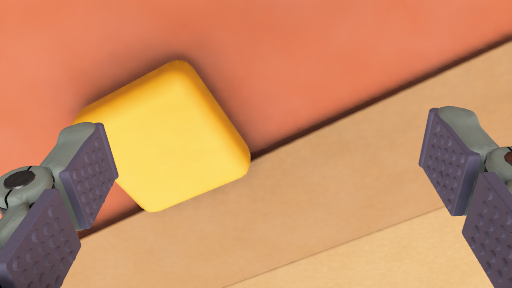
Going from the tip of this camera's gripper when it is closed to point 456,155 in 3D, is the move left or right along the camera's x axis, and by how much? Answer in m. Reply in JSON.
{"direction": "right", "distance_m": 0.053}

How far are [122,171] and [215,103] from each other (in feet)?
0.28

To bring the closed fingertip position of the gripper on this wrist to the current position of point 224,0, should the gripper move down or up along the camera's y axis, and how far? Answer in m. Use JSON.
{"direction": "up", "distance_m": 0.090}

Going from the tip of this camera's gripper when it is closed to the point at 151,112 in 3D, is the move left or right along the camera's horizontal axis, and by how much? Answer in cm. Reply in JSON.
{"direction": "left", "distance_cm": 7.2}

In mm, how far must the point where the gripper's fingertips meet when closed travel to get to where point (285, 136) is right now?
183

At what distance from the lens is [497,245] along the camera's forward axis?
9.6cm

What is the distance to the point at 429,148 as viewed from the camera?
13.2cm

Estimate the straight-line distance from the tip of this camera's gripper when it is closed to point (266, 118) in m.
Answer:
0.17

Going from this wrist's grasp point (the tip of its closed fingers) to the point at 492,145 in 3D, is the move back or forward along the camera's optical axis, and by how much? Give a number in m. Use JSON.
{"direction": "back", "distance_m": 0.028}

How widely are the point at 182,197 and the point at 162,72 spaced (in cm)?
10.2

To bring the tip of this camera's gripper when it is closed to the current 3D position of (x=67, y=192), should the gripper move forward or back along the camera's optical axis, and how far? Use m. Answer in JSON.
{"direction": "back", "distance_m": 0.024}

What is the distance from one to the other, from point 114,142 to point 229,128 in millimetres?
80

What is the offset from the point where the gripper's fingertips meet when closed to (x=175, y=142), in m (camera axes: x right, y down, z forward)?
(-0.059, 0.000, 0.142)

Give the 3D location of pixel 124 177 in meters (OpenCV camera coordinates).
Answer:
(-0.097, 0.025, 0.301)

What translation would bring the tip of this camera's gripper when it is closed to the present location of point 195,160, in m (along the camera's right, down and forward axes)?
(-0.046, 0.013, 0.152)

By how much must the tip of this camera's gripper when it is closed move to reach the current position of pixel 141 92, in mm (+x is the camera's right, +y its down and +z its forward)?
(-77, -32, 123)

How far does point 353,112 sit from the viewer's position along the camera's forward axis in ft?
1.01

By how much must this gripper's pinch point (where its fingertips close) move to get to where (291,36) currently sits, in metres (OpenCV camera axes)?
(0.020, -0.071, 0.132)

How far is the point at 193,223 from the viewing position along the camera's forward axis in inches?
14.24

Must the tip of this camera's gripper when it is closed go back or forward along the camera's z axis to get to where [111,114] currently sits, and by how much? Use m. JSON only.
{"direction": "forward", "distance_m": 0.130}
